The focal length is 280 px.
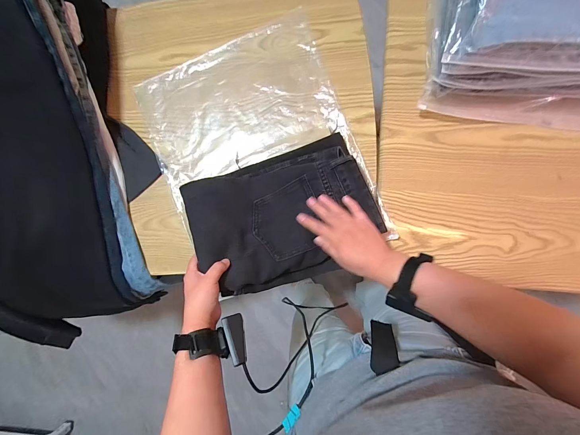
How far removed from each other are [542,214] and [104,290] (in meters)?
0.875

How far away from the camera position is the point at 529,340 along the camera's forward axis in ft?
0.850

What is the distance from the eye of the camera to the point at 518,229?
0.501m

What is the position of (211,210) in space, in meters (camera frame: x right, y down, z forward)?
(-0.137, -0.011, 0.478)

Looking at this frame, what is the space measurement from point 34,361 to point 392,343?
1.902 meters

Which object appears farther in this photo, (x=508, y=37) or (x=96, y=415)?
(x=96, y=415)

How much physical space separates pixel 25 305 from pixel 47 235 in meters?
0.193

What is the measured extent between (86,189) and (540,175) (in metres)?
0.851

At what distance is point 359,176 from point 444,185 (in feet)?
0.552

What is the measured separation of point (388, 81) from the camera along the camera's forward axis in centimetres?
53.6

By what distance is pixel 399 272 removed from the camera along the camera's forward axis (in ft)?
1.256

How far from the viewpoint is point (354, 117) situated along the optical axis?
546 millimetres

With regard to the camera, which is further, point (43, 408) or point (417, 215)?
point (43, 408)

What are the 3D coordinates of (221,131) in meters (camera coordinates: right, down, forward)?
(-0.144, -0.182, 0.577)

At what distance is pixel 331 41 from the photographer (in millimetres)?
554

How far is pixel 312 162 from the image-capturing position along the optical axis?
1.686 ft

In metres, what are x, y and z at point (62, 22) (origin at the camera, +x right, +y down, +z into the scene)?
(-0.428, -0.367, 0.518)

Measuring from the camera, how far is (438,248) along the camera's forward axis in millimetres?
513

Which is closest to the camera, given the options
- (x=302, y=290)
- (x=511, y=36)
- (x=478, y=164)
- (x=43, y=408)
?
(x=511, y=36)

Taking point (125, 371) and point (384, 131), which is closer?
point (384, 131)

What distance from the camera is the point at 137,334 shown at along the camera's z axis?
148.2cm

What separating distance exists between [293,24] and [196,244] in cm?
48.7

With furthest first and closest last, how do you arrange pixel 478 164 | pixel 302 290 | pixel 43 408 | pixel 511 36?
pixel 43 408 > pixel 302 290 > pixel 478 164 > pixel 511 36
